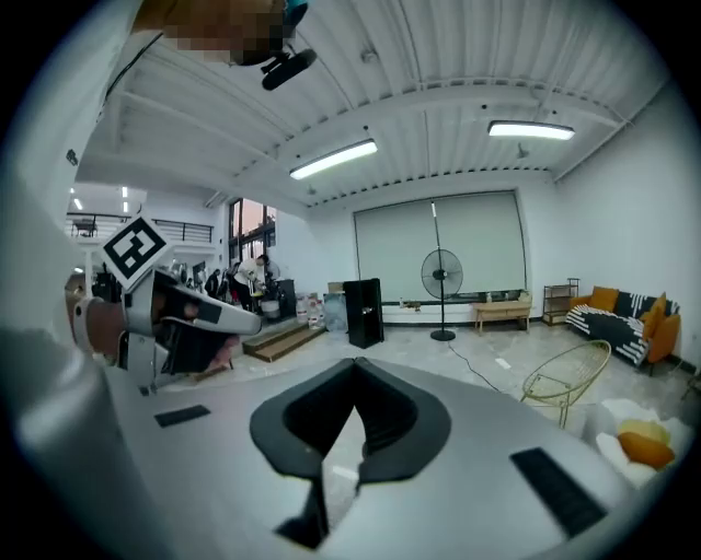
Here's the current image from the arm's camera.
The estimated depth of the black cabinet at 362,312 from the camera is 2.4 meters.
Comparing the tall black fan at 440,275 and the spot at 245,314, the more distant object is the tall black fan at 440,275.
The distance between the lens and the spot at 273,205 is 3.0 meters.
